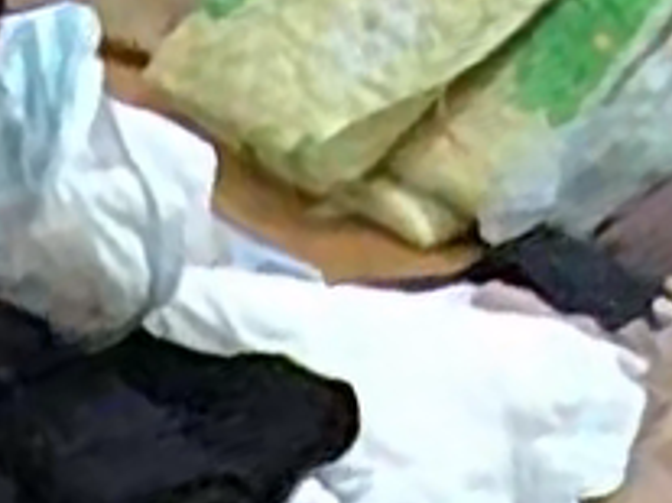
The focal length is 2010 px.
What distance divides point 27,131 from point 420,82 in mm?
759

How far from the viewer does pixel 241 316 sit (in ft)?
2.75

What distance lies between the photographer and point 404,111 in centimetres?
143.8

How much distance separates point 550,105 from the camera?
1407 mm

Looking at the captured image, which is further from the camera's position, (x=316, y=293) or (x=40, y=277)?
(x=316, y=293)

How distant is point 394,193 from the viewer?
4.783 ft

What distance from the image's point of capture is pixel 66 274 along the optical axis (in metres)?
0.76

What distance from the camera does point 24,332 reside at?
2.622 feet

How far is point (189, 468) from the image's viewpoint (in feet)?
2.48

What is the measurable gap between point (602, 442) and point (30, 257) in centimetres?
25.6

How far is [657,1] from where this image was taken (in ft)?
4.67

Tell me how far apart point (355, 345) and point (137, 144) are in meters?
0.12

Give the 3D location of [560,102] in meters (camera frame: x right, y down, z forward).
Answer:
(0.157, -0.105, 1.406)

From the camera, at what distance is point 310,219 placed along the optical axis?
156.8 cm

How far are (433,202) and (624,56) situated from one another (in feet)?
0.57

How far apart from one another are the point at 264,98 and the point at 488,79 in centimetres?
20.5

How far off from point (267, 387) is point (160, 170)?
4.04 inches

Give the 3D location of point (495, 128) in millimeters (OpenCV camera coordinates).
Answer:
(113, -88, 1429)

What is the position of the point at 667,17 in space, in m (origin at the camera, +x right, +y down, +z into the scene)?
(0.235, -0.166, 1.413)
